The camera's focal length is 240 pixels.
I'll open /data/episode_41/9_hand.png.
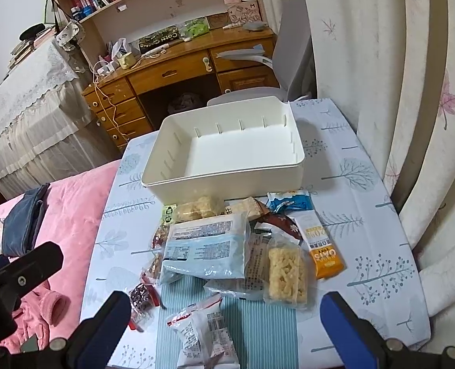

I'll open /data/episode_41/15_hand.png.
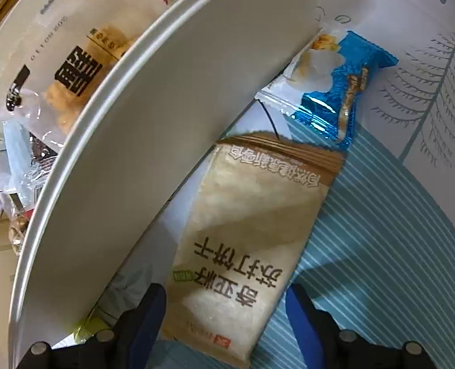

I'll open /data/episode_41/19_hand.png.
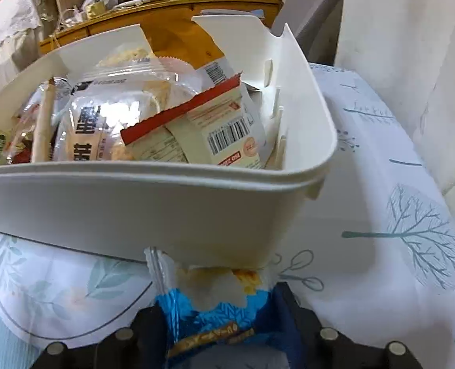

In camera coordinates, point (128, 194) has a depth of 7 centimetres.
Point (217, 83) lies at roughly 13 centimetres from the camera.
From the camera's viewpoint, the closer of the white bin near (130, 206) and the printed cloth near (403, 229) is the white bin.
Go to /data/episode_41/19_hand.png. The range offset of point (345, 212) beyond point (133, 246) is 5 centimetres.
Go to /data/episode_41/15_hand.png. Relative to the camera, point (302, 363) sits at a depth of 11 centimetres.
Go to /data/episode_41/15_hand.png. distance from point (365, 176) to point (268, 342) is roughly 11 centimetres
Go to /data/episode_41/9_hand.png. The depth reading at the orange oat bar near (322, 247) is 36 centimetres.
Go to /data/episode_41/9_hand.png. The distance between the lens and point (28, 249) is 76 centimetres.
